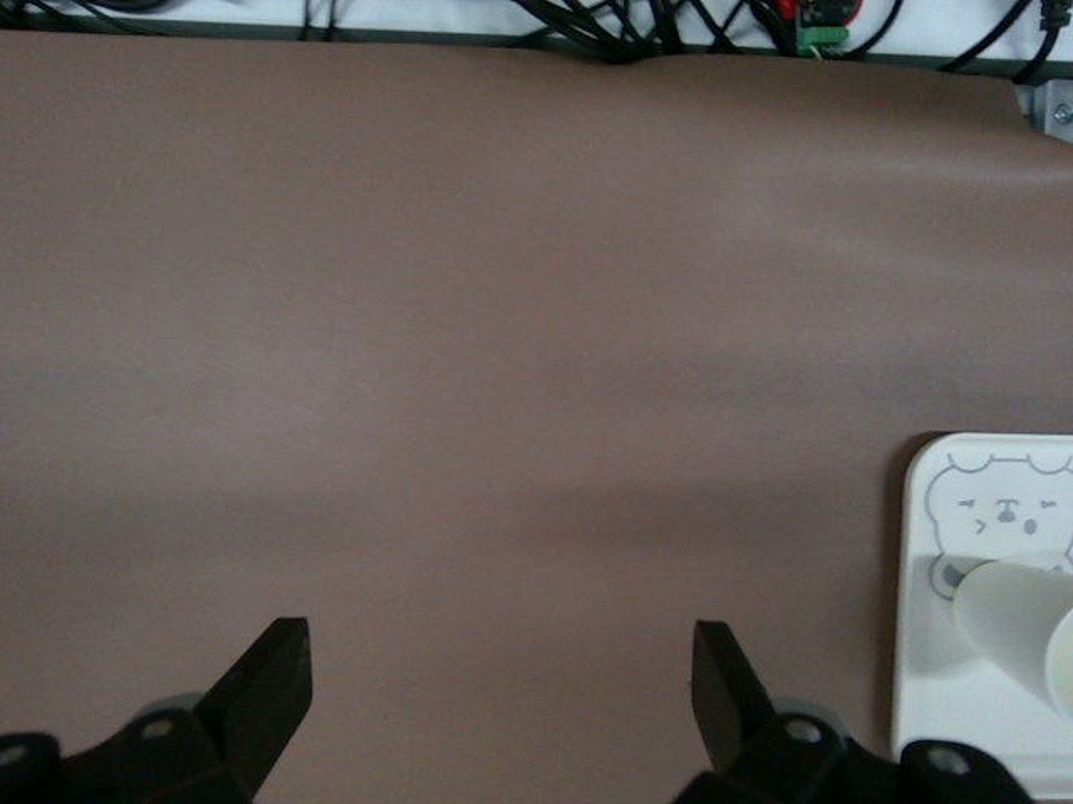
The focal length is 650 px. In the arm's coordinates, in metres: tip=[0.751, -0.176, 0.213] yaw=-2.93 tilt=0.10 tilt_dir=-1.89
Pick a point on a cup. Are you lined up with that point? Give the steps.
Cup: at (1011, 607)
Going straight down, the gripper lands at: (507, 514)
Error right in the image ≈ 0.269 m
Error up in the image ≈ -0.051 m
Image right, in the arm's axes = (cos(yaw), sin(yaw)) = (cos(-2.93), sin(-2.93)) = (-0.978, -0.210)
Image up, in the arm's axes = (-sin(yaw), cos(yaw)) = (0.210, -0.978)
Move = error right * image right + error up * image up = 0.269 * (-0.978, -0.210) + (-0.051) * (0.210, -0.978) = (-0.274, -0.007) m
Target = tip + move = (0.751, -0.176) + (-0.274, -0.007) = (0.477, -0.183) m
Length of the move = sqrt((-0.274)^2 + (-0.007)^2) = 0.274 m
Lined up (within 0.02 m)? 0.274 >= 0.02, so no
